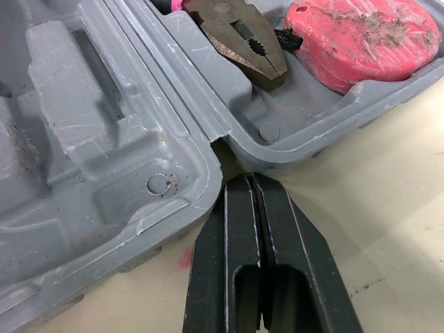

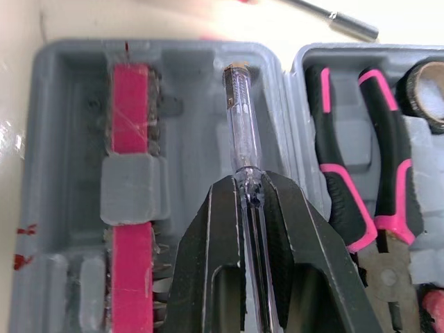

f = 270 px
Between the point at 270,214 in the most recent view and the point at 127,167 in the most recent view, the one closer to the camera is the point at 270,214 in the most recent view.
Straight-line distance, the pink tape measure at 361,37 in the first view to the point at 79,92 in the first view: 0.11 meters.
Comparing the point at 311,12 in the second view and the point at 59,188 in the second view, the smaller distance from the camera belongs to the point at 59,188 in the second view.
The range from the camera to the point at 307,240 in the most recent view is 0.06 meters.
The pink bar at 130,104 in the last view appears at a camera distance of 0.13 meters.
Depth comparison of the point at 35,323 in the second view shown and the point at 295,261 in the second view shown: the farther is the point at 35,323 in the second view shown.
